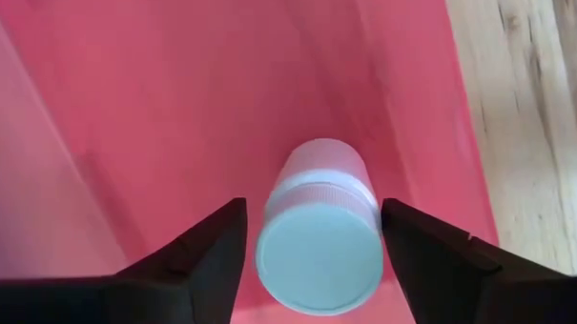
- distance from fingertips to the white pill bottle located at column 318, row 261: 1.0 inches
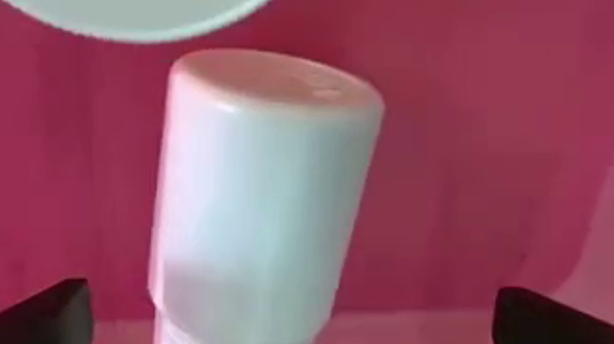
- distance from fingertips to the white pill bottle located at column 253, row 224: 0.7 inches
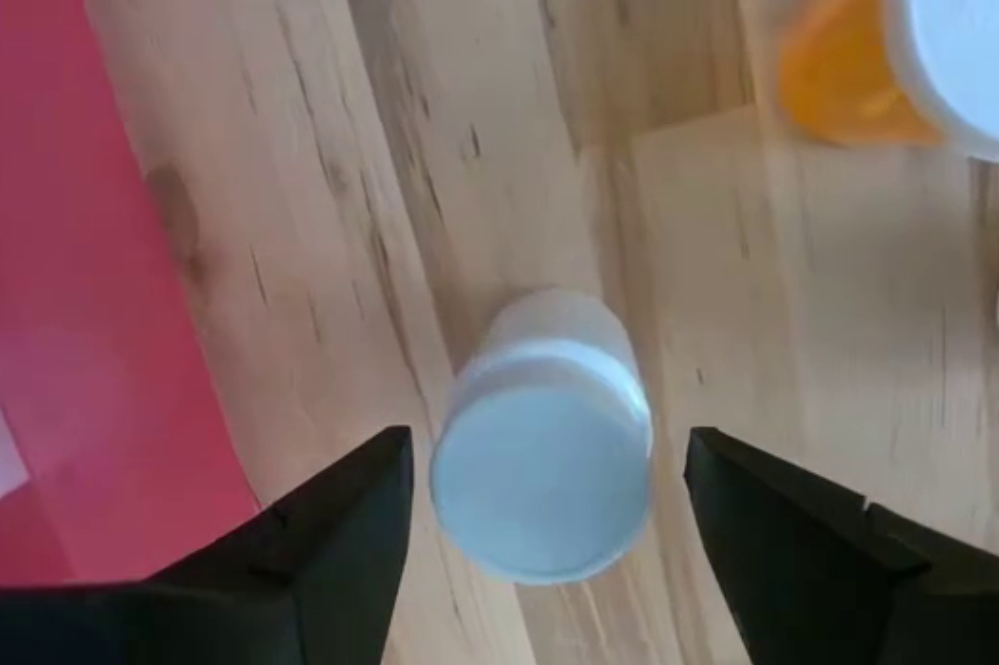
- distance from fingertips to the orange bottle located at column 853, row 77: 3.7 inches
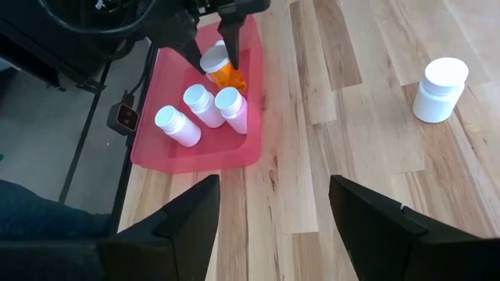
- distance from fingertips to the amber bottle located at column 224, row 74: 10.5 inches
